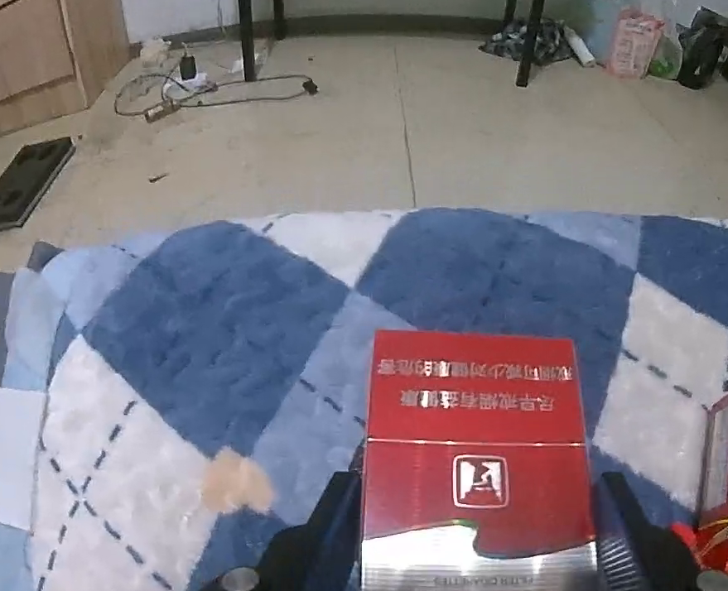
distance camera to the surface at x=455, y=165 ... 1.1 m
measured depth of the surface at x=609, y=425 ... 0.2 m
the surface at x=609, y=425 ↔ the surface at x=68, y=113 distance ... 1.7 m
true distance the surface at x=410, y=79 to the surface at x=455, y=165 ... 0.4 m
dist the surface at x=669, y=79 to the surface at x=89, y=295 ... 1.9 m
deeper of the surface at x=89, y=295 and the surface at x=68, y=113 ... the surface at x=68, y=113
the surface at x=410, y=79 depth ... 1.4 m
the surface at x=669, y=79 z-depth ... 1.5 m
